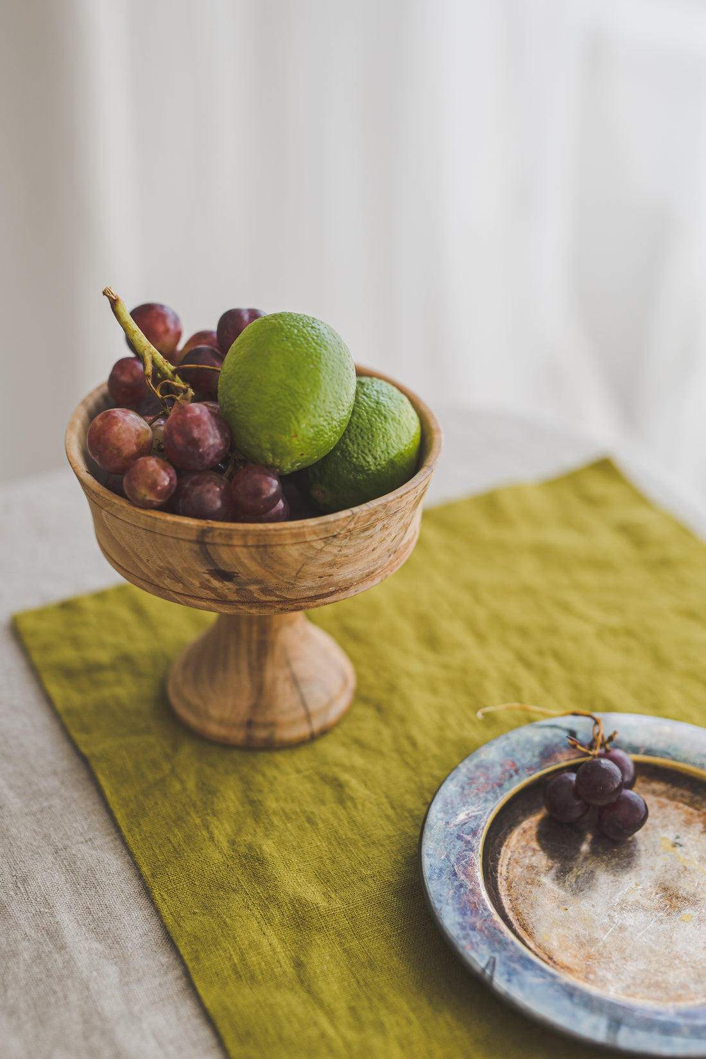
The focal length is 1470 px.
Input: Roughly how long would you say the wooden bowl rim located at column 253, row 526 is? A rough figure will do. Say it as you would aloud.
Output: Fourteen centimetres.
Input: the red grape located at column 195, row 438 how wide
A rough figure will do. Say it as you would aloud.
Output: Three centimetres.
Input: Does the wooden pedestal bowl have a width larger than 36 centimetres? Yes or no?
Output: No.
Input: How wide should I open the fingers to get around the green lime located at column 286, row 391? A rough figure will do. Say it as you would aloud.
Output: Six centimetres.
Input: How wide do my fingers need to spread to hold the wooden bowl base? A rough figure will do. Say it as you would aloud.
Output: Nine centimetres.
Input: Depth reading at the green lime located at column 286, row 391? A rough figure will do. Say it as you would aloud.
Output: Sixty centimetres.
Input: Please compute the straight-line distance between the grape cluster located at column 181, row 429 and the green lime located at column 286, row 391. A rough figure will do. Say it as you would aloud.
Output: Five centimetres.
